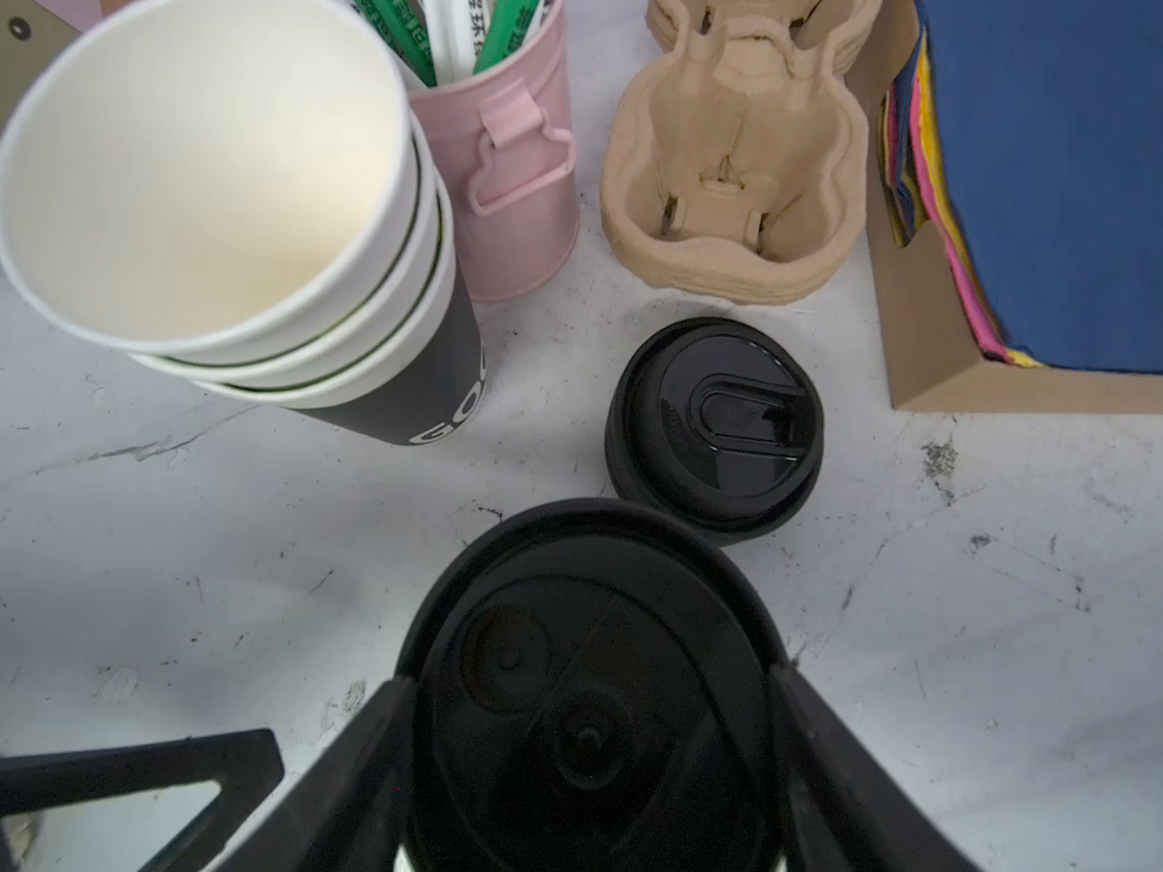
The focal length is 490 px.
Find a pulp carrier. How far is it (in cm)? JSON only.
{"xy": [735, 172], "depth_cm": 24.5}
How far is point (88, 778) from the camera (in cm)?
12.3
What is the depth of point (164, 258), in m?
0.120
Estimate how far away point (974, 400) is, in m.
0.217
